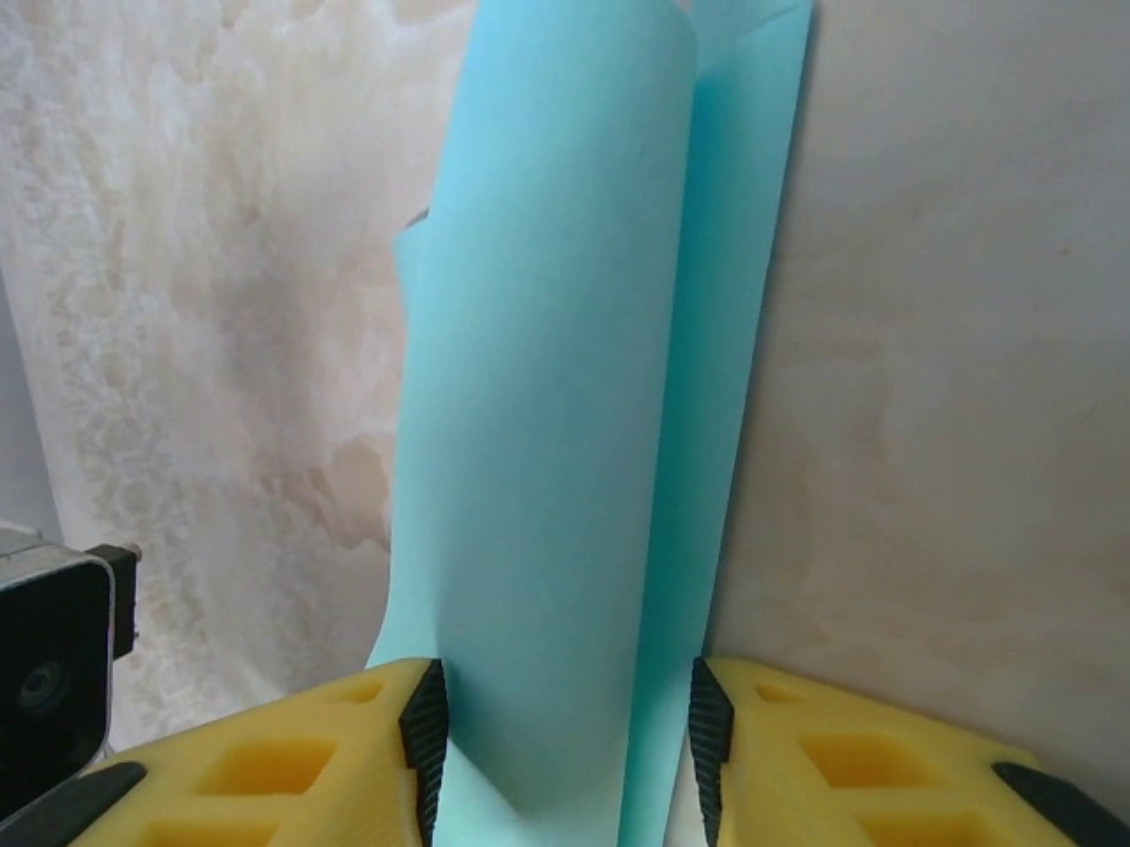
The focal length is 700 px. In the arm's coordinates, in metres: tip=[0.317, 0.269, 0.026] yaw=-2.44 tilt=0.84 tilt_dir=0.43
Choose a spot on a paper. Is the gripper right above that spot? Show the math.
Paper: pixel (548, 443)
Going straight down, the gripper lands at: (570, 693)
Error right in the picture ~ 0.002 m
Error up in the picture ~ 0.036 m
Picture right, in the arm's axes = (cos(yaw), sin(yaw)) = (cos(-2.44), sin(-2.44)) = (-0.764, -0.645)
Picture up, in the arm's axes = (-sin(yaw), cos(yaw)) = (0.645, -0.764)
Move = error right * picture right + error up * picture up = 0.002 * (-0.764, -0.645) + 0.036 * (0.645, -0.764) = (0.022, -0.029) m
Target = tip + move = (0.317, 0.269) + (0.022, -0.029) = (0.339, 0.240) m
Distance to move = sqrt(0.022**2 + (-0.029)**2) = 0.036 m
Lined up (within 0.02 m)? 0.036 >= 0.02, so no
